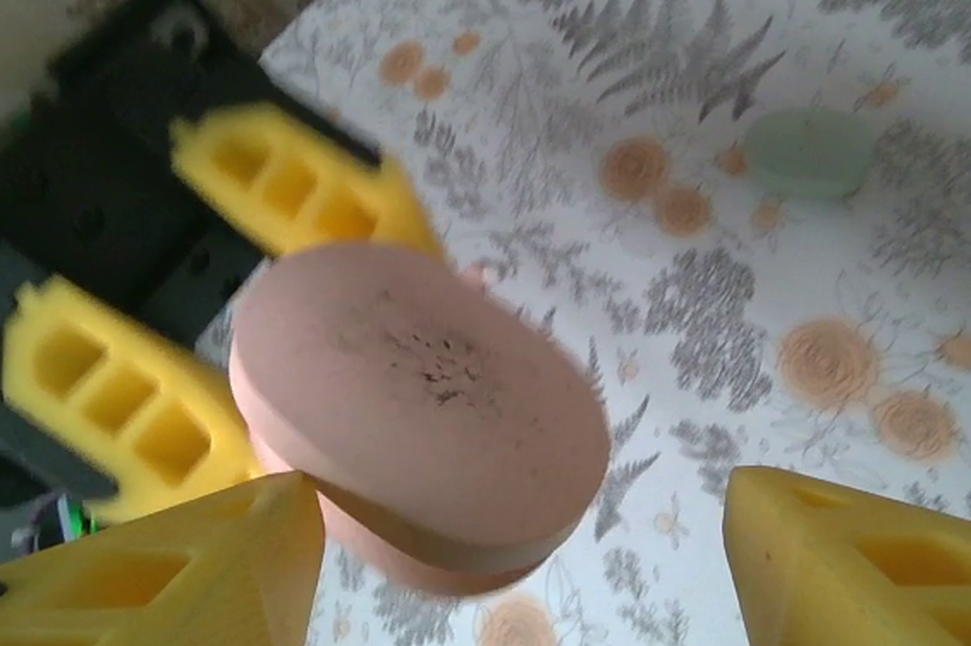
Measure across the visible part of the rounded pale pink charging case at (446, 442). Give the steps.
Real span ≈ 6.0 cm
Endpoints: (243, 298), (571, 531)
Apparent span = sqrt((571 - 243)^2 + (531 - 298)^2) = 402 px
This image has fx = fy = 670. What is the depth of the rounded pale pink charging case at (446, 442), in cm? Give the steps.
Depth = focal length * real span / apparent span = 670 * 6.0 / 402 = 10.0 cm
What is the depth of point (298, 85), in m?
0.551
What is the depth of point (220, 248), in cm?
16.9
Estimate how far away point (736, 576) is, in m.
0.091
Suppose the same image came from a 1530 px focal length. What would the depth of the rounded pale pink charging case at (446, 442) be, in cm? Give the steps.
Depth = focal length * real span / apparent span = 1530 * 6.0 / 402 = 22.8 cm
